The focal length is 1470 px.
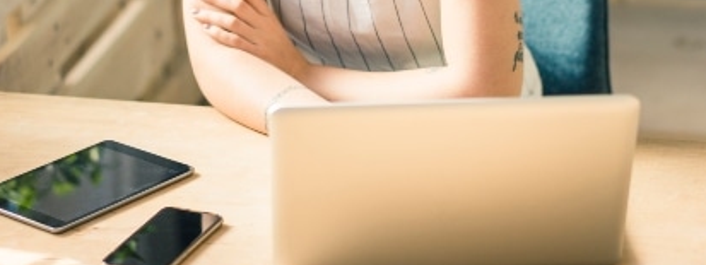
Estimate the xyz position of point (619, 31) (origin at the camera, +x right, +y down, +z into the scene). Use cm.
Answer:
(64, -24, 351)

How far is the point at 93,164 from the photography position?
146 centimetres

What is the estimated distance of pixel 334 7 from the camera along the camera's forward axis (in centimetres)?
175

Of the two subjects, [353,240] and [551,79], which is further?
[551,79]

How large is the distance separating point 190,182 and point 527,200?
14.7 inches

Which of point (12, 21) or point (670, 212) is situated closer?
point (670, 212)

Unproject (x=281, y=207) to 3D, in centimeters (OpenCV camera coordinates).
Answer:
(-6, 6, 121)

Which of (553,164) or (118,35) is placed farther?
(118,35)

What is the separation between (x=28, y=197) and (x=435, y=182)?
0.42m

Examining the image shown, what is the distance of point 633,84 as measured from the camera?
3255 mm

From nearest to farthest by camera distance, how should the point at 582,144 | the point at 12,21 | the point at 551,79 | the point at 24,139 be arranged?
the point at 582,144, the point at 24,139, the point at 551,79, the point at 12,21

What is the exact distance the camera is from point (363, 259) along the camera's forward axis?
1246mm

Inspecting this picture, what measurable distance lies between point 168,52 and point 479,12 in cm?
144

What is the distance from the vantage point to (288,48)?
1.70 m

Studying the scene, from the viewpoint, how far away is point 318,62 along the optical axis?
1823 mm

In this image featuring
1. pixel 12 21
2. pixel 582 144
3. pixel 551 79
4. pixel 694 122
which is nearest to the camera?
pixel 582 144

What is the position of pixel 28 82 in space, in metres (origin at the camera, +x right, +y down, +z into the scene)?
(-0.49, -0.08, 2.23)

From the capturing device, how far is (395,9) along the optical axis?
171cm

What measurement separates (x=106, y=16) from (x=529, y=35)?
105 centimetres

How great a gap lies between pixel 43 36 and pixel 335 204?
1191 mm

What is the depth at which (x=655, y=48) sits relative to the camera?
3.42 m

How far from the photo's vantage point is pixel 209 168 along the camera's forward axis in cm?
147

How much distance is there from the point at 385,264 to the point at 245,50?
1.62ft
